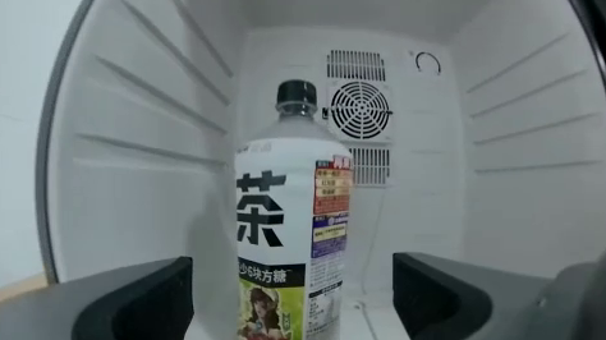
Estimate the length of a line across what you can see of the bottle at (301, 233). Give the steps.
Real size ~ 6.8 cm
Endpoints: (237, 233), (347, 233)
Apparent size = 347 - 237 = 110 px
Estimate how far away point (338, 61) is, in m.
0.254
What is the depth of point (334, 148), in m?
0.110
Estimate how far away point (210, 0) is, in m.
0.153
